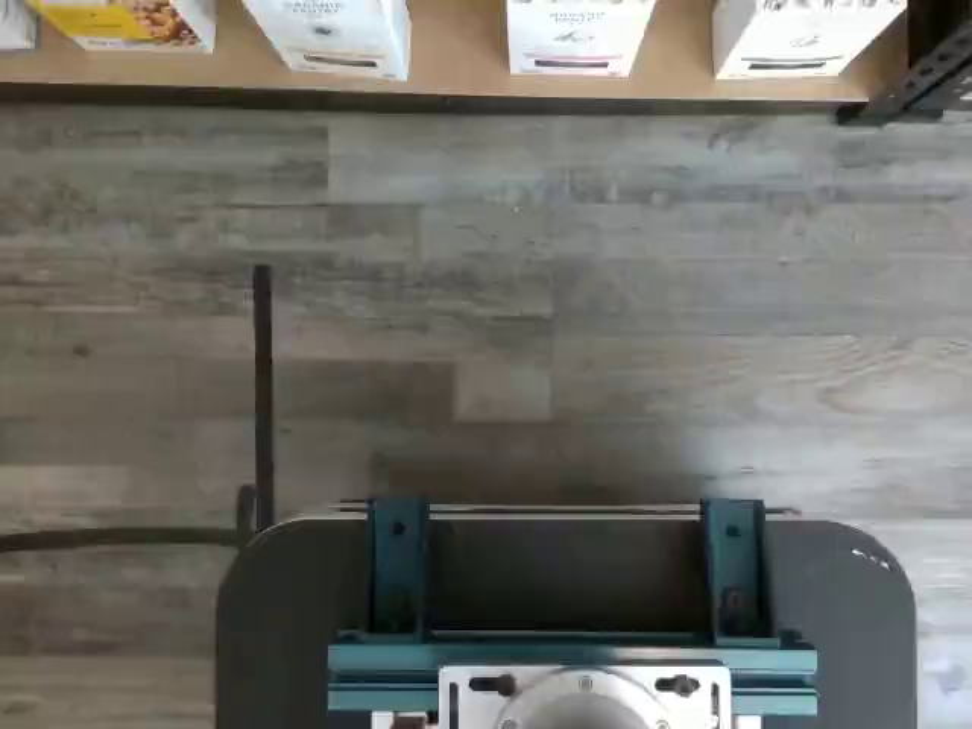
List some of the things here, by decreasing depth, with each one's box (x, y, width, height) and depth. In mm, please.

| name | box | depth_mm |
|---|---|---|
| white carton | [245, 0, 165, 80] | 821 |
| white carton | [506, 0, 149, 77] | 811 |
| white carton | [712, 0, 195, 79] | 801 |

